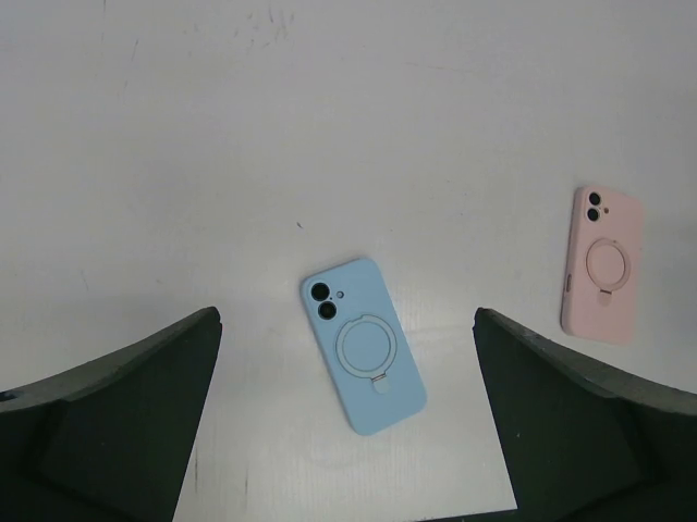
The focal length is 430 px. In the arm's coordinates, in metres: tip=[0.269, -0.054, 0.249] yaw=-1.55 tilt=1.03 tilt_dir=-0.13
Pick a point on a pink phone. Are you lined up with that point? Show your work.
Pink phone: at (599, 303)
Where the gripper would land if it went straight down: (287, 320)
Offset right in the picture ≈ 0.328 m
Offset up in the picture ≈ 0.015 m
Picture right, in the arm's axes = (cos(yaw), sin(yaw)) = (cos(-1.55), sin(-1.55)) = (0.021, -1.000)
Picture up, in the arm's axes = (-sin(yaw), cos(yaw)) = (1.000, 0.021)
Move = offset right · picture right + offset up · picture up = 0.328 · (0.021, -1.000) + 0.015 · (1.000, 0.021) = (0.022, -0.328) m
New position = tip + move = (0.269, -0.054) + (0.022, -0.328) = (0.291, -0.382) m
Length of the move = √(0.022² + (-0.328)²) = 0.329 m
Lined up (within 0.02 m)? 0.329 ≥ 0.02, so no
